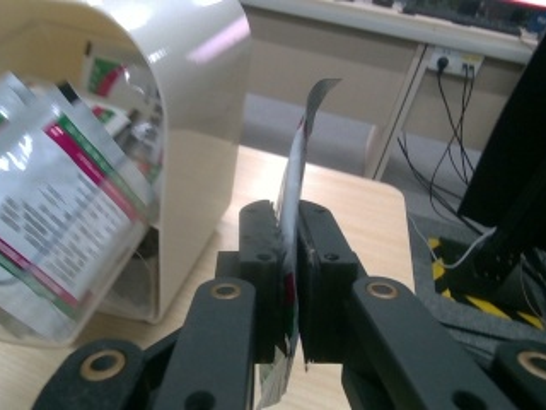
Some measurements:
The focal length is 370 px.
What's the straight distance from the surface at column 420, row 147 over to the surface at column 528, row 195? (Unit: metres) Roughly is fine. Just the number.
0.8

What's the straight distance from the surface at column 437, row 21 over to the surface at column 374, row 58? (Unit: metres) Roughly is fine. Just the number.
0.3

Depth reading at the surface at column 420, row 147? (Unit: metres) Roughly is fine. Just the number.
2.0

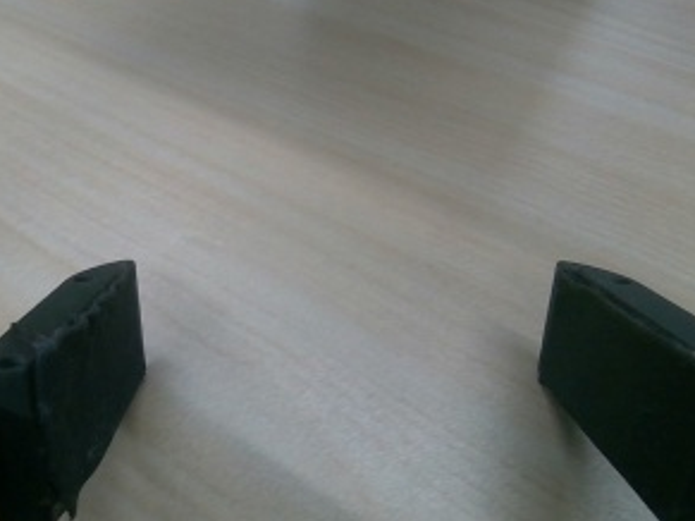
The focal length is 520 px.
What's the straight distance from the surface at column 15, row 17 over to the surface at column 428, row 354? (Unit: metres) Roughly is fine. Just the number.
0.2

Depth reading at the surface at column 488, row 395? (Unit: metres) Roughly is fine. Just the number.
0.1

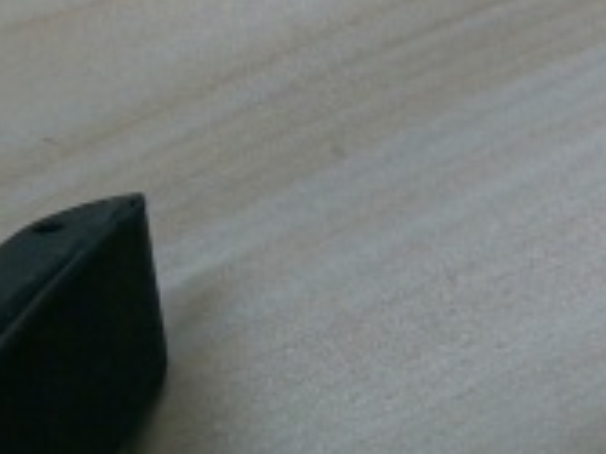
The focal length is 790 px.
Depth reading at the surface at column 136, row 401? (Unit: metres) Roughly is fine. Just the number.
0.1

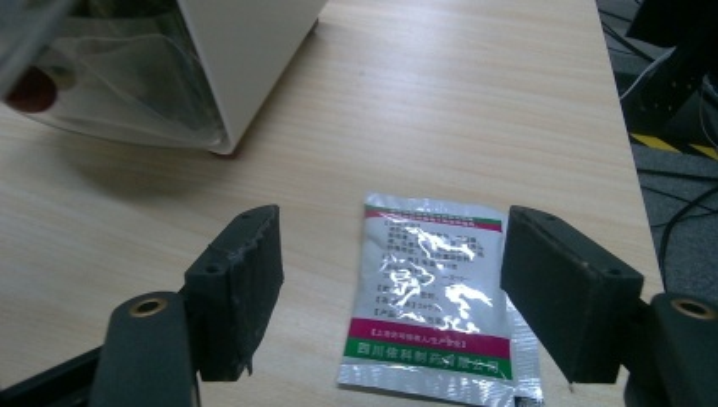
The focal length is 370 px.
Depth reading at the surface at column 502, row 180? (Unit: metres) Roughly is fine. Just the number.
0.2

